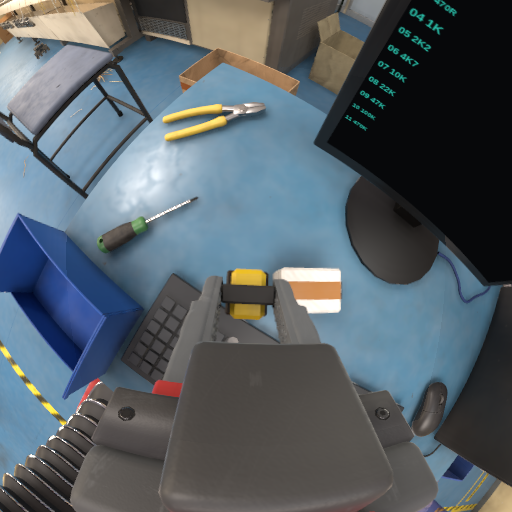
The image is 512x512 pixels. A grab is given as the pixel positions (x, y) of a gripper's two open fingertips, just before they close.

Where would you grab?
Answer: [[144, 210], [153, 235]]

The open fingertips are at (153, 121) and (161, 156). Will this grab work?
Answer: No

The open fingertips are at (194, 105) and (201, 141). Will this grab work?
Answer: Yes

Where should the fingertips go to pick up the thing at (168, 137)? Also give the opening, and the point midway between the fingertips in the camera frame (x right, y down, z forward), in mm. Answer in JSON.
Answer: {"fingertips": [[208, 103], [221, 135]], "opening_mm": 80, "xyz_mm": [-69, -227, 351]}

